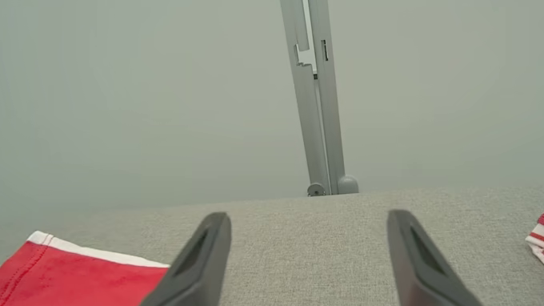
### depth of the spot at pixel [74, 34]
73.0 cm

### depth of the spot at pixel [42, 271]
28.4 cm

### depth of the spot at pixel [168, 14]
69.2 cm

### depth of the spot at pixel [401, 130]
66.8 cm

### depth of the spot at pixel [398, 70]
64.2 cm

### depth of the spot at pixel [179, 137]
75.1 cm

